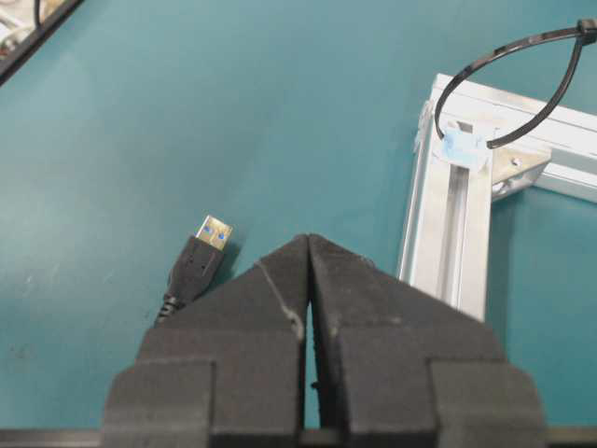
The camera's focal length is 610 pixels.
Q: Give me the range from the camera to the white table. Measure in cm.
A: This image doesn't seem to have a white table in it.
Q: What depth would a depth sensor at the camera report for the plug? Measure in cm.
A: It's about 23.7 cm away.
